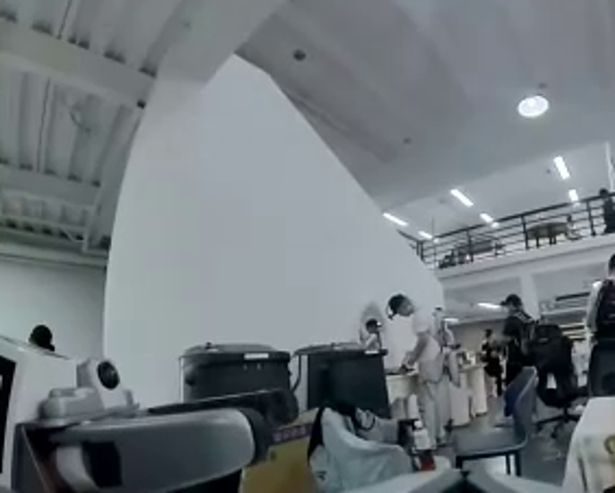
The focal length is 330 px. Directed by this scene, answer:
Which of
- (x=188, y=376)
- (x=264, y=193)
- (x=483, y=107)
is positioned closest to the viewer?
(x=188, y=376)

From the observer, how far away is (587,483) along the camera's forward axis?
53.0 centimetres

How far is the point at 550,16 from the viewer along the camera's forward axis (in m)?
3.68

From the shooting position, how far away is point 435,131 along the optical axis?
22.342 feet

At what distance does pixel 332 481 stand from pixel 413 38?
6.16m

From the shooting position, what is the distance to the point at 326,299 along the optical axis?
311.2 centimetres

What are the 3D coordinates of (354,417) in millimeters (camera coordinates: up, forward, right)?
(-768, 1389, 164)

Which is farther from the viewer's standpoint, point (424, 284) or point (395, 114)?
point (395, 114)

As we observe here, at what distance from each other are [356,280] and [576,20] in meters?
5.08

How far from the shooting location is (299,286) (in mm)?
2939

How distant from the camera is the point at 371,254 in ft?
12.61

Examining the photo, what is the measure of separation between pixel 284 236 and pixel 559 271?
197.37 inches

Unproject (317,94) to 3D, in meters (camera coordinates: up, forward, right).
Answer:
(3.037, 6.851, 0.040)

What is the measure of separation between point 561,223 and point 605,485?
242.20 inches

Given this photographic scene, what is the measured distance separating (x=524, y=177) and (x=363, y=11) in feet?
15.80

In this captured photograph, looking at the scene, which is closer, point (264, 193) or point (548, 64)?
point (264, 193)

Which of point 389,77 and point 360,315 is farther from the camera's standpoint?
point 389,77

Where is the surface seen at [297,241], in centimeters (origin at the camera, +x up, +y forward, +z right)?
(4.8, 308.9, -8.6)

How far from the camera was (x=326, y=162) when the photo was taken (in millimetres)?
3755

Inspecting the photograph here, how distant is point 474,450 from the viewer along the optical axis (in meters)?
1.30

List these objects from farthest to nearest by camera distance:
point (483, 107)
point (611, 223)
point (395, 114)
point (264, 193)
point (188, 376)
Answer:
point (395, 114), point (483, 107), point (611, 223), point (264, 193), point (188, 376)

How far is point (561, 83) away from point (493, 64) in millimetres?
1301

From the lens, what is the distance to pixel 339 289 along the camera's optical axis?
3291 mm
